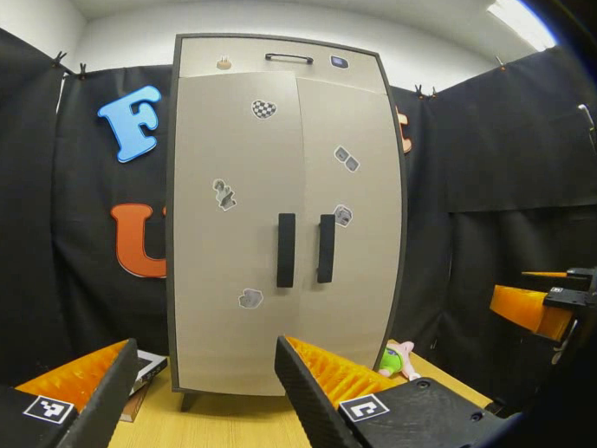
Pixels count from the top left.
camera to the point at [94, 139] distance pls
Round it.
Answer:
Around 0.78 m.
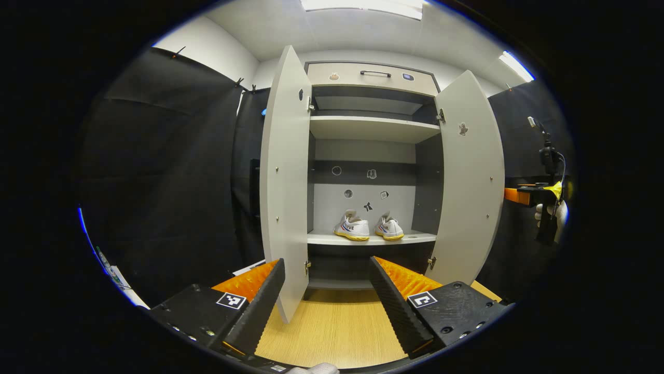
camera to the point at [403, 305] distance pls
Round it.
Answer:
Around 0.06 m.
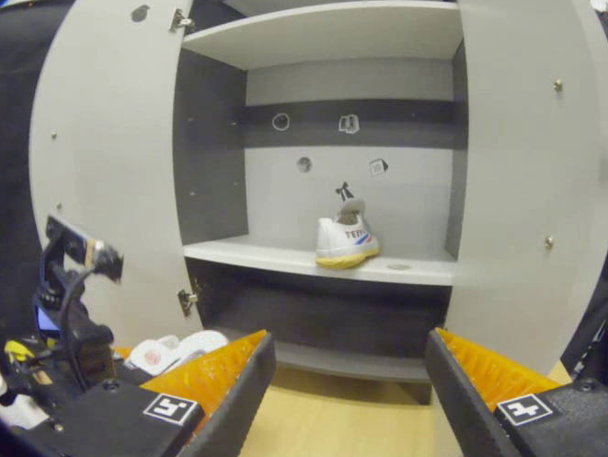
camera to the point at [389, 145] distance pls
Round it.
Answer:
Around 0.59 m.
